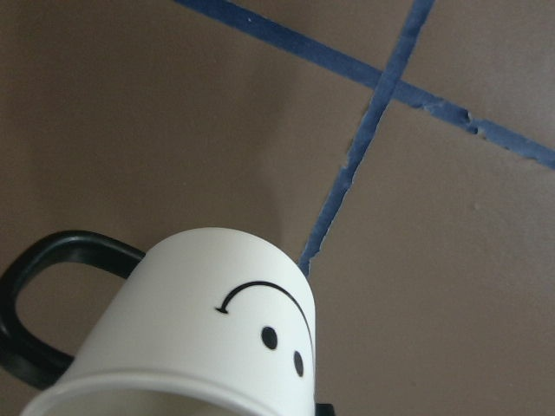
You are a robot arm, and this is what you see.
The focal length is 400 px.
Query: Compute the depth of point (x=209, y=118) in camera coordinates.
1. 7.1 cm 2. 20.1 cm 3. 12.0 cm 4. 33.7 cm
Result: 2
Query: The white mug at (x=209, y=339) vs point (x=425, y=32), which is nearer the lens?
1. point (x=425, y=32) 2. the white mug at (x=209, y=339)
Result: 2
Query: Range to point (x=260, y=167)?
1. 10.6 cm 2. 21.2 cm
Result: 2
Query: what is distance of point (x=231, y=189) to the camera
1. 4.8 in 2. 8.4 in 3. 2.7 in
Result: 2
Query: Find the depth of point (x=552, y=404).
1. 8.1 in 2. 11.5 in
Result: 2
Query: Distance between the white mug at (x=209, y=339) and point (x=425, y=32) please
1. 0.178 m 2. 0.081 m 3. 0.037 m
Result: 1
